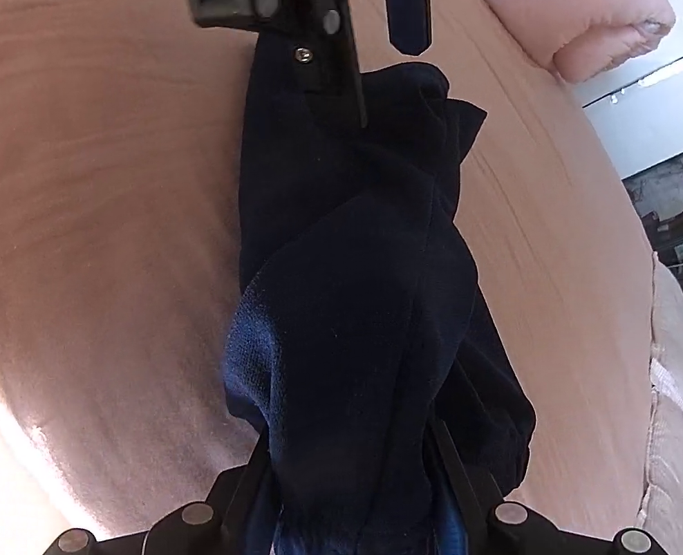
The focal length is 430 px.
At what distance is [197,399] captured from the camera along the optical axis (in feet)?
0.423

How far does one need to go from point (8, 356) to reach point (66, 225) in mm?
47

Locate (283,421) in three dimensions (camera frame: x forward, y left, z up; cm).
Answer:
(9.8, 1.4, -3.4)

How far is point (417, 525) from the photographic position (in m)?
0.088

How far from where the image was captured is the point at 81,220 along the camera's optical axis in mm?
124

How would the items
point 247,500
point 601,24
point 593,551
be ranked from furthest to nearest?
1. point 601,24
2. point 247,500
3. point 593,551

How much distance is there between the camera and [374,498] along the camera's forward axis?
0.295 feet

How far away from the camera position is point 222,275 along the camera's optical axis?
0.152 m

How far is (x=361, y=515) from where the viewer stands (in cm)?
8.8

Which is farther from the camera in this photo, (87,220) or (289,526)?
(87,220)

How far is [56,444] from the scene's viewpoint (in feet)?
0.314

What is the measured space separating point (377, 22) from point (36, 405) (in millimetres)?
378

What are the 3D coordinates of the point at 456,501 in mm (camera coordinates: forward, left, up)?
(76, -23, -45)

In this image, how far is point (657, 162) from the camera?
1.530 metres

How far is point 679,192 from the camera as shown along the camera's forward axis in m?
1.455

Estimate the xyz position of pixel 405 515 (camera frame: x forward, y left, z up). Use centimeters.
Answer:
(8.8, -1.5, -5.6)

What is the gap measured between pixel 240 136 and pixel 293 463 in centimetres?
14.3

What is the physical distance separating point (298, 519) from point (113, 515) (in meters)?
0.059

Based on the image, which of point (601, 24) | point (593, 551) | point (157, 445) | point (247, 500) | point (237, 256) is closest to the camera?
point (593, 551)

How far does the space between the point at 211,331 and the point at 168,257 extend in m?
0.030

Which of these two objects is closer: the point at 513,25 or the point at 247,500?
the point at 247,500

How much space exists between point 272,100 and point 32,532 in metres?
0.189
